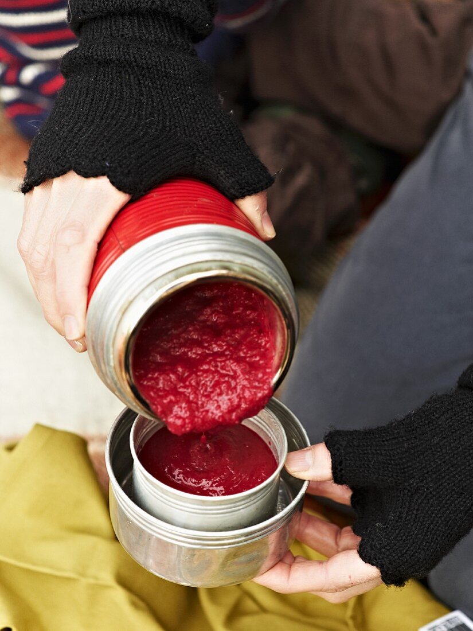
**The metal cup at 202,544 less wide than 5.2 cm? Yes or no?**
no

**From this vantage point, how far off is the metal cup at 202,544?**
524 mm

